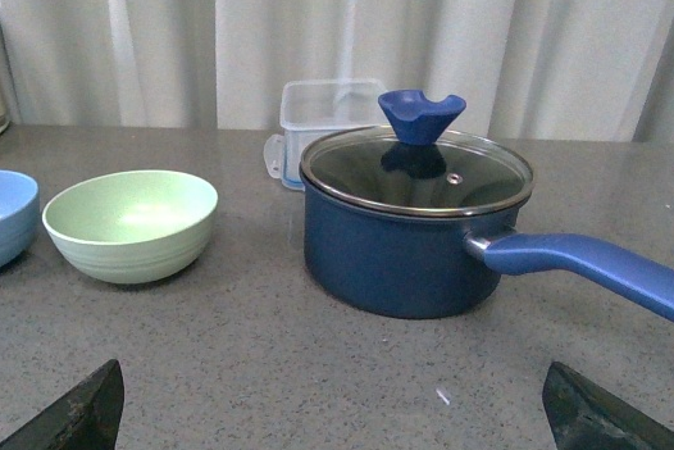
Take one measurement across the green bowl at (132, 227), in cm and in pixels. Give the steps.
True size ≈ 12.2 cm
Edge pixels: (45, 226), (212, 226)
Size in the image = 212 - 45 = 167 px
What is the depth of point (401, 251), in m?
0.328
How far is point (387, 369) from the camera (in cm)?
31.7
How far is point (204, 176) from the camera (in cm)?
59.7
